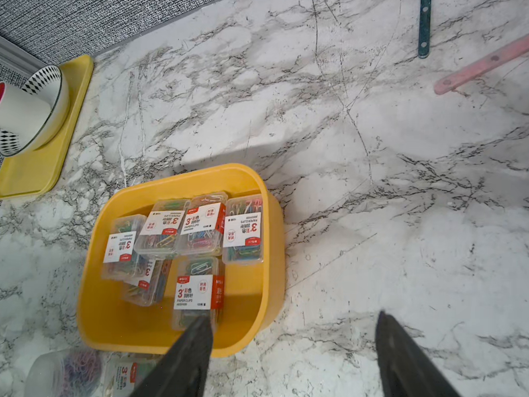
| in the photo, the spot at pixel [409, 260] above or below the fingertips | above |
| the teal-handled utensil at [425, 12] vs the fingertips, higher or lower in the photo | higher |
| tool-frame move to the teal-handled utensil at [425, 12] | right 153 millimeters, up 110 millimeters and forward 306 millimeters |
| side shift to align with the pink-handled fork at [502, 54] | right 207 millimeters |
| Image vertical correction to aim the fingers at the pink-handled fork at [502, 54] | up |
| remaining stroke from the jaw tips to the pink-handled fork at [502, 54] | 232 millimeters |
